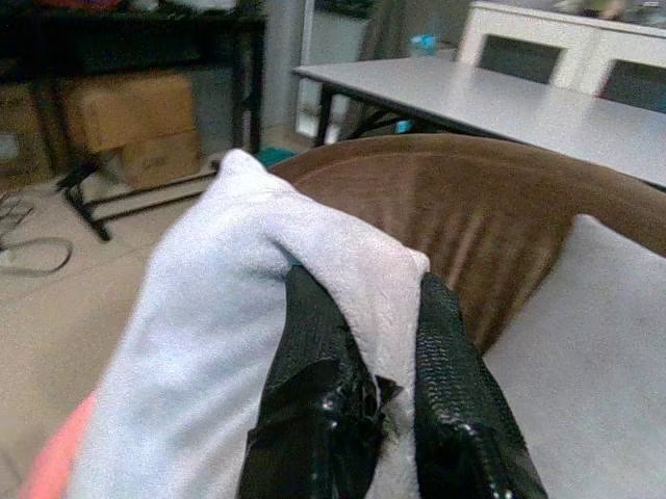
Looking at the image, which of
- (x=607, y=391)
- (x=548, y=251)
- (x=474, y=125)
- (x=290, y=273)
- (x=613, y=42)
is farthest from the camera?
(x=613, y=42)

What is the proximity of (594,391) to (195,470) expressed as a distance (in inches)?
16.42

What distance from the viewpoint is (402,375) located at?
0.060m

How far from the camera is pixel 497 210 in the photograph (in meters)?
0.597

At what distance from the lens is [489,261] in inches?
23.35

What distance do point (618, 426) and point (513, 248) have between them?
0.256 metres

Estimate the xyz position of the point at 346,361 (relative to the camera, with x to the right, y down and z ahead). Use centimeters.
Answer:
(0.2, 1.6, 5.8)

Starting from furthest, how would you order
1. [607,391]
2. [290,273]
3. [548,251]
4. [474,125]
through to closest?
[474,125]
[548,251]
[607,391]
[290,273]

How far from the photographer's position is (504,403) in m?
0.060

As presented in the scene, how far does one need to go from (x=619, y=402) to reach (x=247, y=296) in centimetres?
42.2

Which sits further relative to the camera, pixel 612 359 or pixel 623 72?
pixel 623 72

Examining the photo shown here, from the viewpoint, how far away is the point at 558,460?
0.390m

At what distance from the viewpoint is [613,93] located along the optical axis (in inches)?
45.21

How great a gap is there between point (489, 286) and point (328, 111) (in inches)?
23.08

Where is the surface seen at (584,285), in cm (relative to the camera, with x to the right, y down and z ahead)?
(27.1, 4.3, 46.0)

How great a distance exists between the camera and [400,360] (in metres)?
0.061

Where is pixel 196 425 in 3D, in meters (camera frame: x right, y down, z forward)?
(-0.034, 0.044, 0.104)

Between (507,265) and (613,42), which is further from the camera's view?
(613,42)

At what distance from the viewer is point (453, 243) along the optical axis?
61.1cm

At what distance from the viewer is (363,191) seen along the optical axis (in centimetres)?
62.8

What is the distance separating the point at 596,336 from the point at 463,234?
22.7cm

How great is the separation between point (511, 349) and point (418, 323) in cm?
45.8
